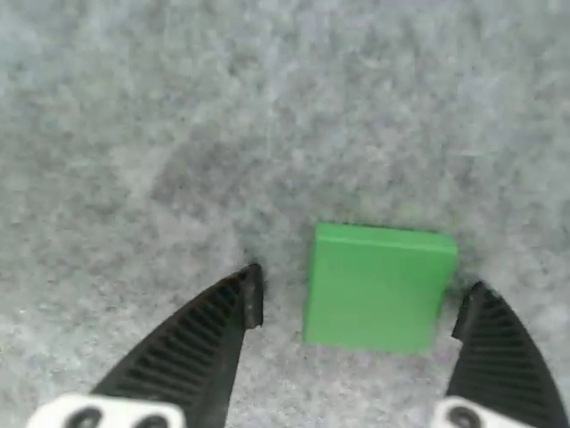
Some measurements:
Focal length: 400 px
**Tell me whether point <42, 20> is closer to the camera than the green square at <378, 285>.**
Yes

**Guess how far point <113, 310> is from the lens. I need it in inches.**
About 4.8 in

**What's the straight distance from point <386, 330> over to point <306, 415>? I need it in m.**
About 0.051 m

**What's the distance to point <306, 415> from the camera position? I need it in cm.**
About 14.0 cm

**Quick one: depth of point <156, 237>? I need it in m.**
About 0.109 m

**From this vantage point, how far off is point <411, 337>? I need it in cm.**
About 11.3 cm

